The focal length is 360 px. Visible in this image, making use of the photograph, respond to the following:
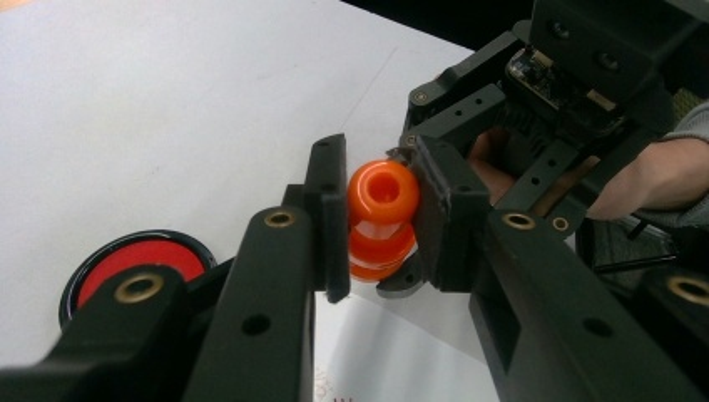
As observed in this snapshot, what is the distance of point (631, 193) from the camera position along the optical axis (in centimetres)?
17.5

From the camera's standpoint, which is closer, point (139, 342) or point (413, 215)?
point (139, 342)

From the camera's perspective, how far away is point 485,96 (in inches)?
5.92

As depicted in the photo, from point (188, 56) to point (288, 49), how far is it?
91 mm

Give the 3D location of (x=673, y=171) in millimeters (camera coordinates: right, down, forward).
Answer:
(169, -16, 191)

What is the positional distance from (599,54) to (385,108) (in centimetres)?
22.1

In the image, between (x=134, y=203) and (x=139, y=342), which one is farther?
(x=134, y=203)

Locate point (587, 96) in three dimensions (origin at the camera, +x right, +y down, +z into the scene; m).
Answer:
(0.087, -0.039, 0.134)

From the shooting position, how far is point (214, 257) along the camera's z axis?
0.205m

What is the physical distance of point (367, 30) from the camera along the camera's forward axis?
40.8 centimetres

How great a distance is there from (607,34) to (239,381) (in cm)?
12.9

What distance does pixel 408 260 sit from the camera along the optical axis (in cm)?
12.7

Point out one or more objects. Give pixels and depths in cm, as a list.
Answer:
- orange stamp (382, 220): 9.8 cm

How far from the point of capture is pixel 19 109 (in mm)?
239

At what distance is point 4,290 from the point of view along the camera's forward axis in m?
0.172

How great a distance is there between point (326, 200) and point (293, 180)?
17.6cm

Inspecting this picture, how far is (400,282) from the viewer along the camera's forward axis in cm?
12.5

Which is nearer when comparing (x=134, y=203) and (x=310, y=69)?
(x=134, y=203)
